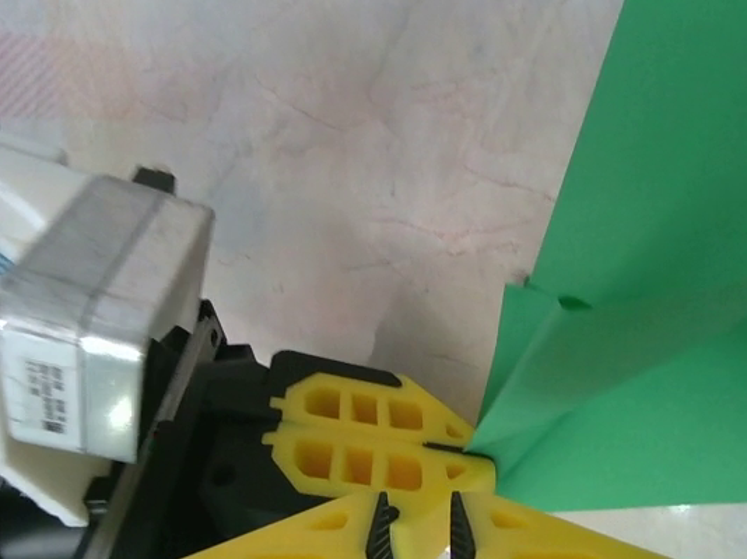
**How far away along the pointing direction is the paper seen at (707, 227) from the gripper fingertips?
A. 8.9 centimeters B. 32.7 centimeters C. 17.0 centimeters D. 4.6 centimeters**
D.

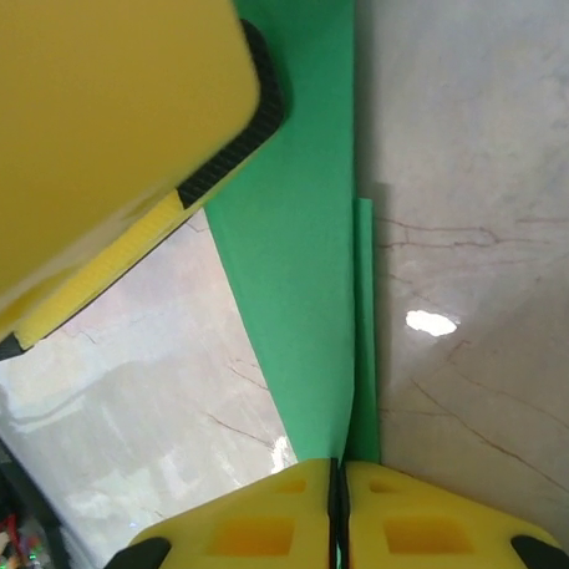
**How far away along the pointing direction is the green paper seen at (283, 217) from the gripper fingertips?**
1.3 centimeters.

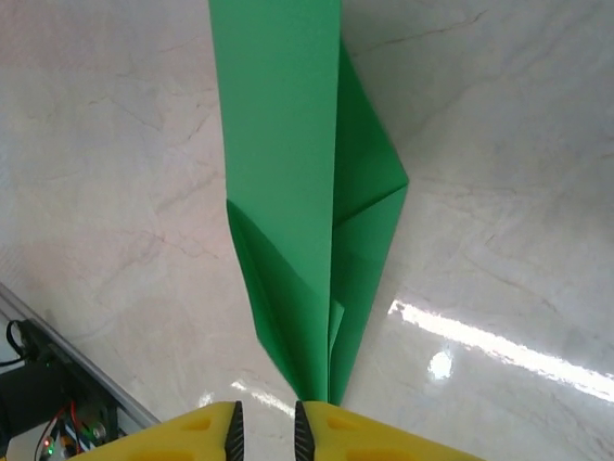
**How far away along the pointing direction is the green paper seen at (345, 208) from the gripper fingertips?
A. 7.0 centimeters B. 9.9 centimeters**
B.

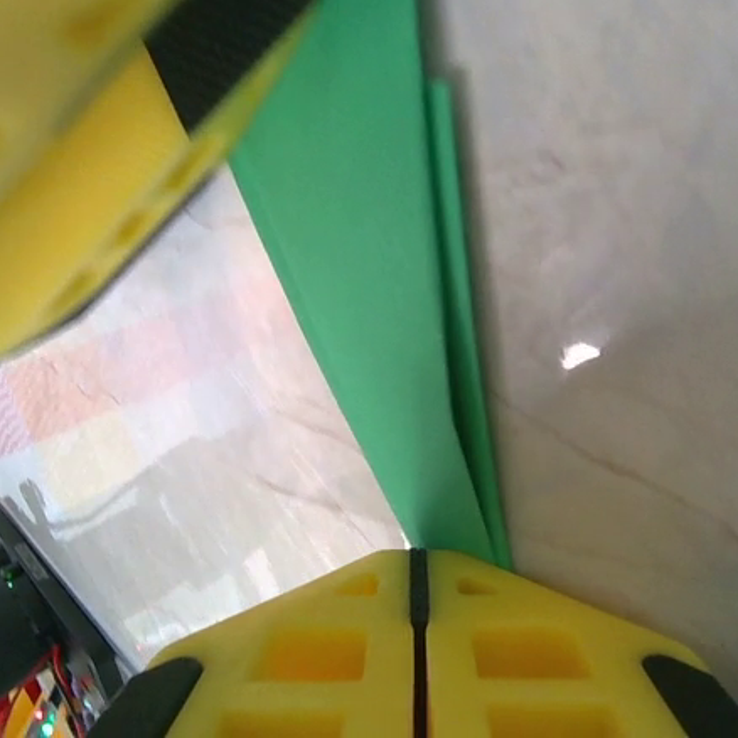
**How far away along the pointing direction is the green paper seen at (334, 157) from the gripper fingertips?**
1.1 centimeters.

